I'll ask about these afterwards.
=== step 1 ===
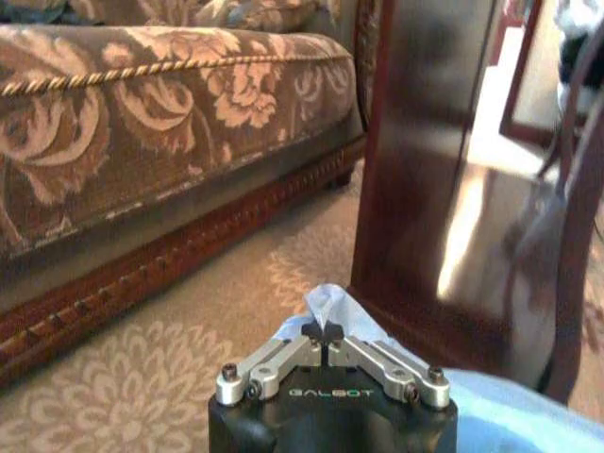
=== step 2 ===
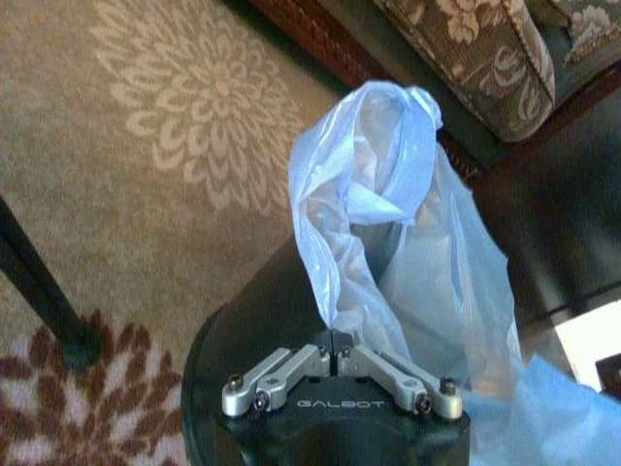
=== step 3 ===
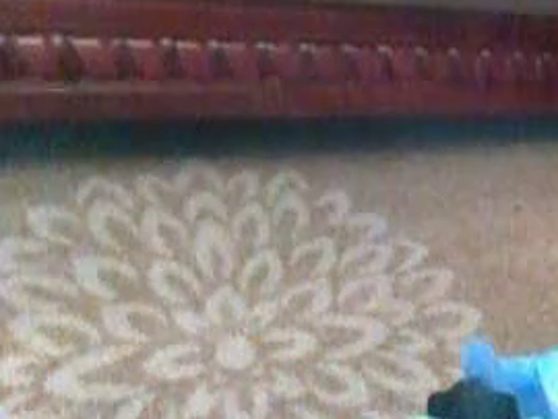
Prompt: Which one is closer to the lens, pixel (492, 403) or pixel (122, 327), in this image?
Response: Pixel (492, 403)

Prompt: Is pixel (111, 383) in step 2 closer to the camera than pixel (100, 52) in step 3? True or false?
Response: True

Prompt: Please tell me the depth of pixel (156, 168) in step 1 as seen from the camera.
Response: 22 inches

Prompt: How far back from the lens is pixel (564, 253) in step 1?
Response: 19 inches

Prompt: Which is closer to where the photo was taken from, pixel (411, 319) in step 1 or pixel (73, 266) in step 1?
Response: Pixel (73, 266) in step 1

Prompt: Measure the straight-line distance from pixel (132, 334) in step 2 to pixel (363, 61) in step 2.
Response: 29 inches

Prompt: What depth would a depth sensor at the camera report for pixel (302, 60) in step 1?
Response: 33 inches

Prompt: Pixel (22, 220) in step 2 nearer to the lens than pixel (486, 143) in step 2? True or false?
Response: True

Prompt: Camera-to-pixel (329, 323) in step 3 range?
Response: 23 inches

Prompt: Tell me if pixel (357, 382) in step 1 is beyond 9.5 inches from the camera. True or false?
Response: False

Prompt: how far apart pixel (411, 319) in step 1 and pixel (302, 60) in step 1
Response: 23 inches

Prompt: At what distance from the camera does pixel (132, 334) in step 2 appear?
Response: 15 inches

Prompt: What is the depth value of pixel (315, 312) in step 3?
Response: 23 inches

